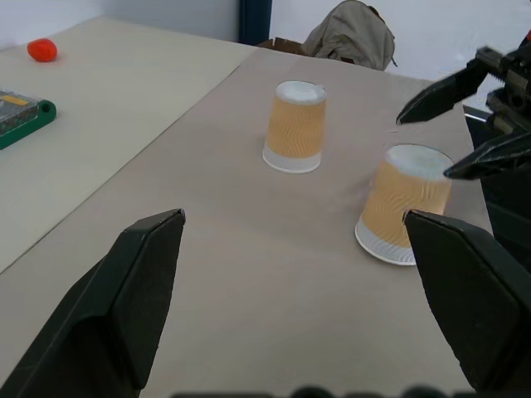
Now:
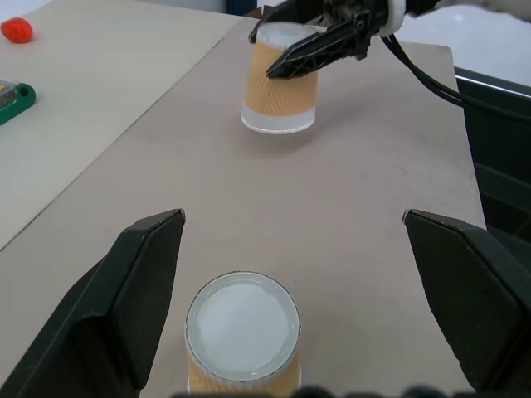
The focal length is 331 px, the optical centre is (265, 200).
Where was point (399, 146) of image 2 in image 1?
hidden
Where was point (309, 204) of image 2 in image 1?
[323, 232]
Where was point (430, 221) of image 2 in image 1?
on the gripper
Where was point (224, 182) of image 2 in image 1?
[239, 206]
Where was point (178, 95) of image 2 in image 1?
[195, 119]
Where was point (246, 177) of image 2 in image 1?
[260, 202]
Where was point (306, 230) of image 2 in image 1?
[320, 258]
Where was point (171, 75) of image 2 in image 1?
[188, 99]
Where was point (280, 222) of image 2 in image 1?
[295, 249]
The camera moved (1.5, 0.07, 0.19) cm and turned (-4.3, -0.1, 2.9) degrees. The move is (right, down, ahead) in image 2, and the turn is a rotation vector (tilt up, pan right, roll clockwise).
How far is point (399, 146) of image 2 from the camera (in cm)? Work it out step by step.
Same point in image 1: hidden, so can't triangulate
Estimated depth ≈ 37.6 cm
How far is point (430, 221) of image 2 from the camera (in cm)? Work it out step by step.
Same point in image 1: it moves with the camera, so can't triangulate
Estimated depth ≈ 8.7 cm
